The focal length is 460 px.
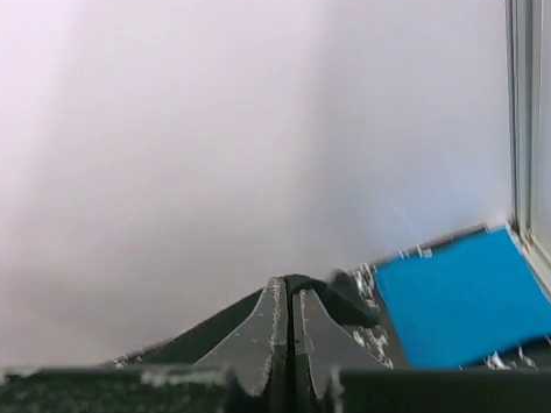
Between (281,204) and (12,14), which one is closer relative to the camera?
(12,14)

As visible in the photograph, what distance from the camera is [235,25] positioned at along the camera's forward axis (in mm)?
537

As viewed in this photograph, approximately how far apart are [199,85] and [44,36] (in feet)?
0.571

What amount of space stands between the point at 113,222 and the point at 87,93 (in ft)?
0.679

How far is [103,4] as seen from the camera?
1.661ft

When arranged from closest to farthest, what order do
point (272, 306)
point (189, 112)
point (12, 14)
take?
point (272, 306) < point (12, 14) < point (189, 112)

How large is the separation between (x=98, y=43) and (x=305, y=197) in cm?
35.0

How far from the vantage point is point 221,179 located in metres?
0.670

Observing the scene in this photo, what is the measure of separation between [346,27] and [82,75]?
317 millimetres

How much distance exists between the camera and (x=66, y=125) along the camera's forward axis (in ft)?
1.924

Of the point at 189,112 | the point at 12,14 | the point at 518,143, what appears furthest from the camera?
the point at 518,143

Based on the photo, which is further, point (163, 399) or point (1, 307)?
point (1, 307)

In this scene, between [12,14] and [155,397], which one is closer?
[155,397]

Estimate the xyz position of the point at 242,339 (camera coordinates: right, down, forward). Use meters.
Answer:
(-0.007, 0.028, 0.095)

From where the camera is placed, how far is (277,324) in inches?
4.07

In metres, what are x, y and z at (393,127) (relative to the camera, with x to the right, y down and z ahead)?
(0.168, -0.112, 0.649)

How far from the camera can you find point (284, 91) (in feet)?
1.951

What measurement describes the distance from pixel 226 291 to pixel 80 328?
0.916ft

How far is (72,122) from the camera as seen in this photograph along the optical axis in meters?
0.587

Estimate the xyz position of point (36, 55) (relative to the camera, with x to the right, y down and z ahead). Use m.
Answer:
(-0.268, -0.170, 0.531)

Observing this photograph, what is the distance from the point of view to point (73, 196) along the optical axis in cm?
65.4

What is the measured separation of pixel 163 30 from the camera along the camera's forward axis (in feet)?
1.744

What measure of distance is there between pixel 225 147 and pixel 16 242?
350mm
